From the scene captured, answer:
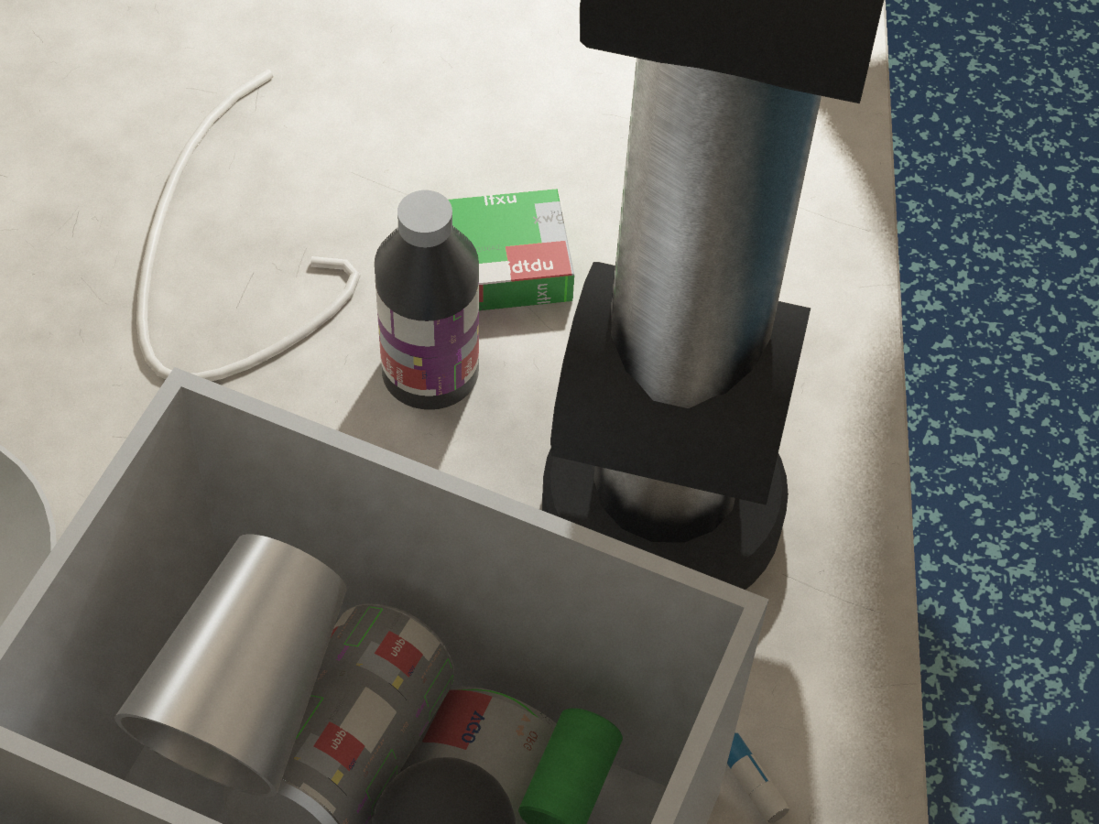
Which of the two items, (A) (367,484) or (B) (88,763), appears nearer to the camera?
(A) (367,484)

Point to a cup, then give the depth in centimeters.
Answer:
(240, 667), 86.4 centimeters

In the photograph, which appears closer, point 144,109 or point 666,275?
point 666,275

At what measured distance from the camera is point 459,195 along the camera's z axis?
1.291 meters

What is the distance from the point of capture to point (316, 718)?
933 millimetres

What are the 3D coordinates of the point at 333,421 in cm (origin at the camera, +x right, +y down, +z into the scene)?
(-12.9, 0.6, 119.1)

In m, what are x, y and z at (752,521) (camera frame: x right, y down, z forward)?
(0.114, 0.062, 1.121)

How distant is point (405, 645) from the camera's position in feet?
3.184

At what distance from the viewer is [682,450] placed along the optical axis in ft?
3.318

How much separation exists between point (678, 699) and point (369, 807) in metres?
0.160

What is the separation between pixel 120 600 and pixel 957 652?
119.1cm

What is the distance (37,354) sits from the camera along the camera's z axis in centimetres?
121.2

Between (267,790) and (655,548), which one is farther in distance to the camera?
(655,548)

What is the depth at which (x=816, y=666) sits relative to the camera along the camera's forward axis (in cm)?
111.1

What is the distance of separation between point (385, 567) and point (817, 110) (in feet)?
1.039

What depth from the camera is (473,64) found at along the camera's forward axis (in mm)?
1355

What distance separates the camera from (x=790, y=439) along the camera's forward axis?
1194 mm

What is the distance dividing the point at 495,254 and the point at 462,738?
1.172 ft
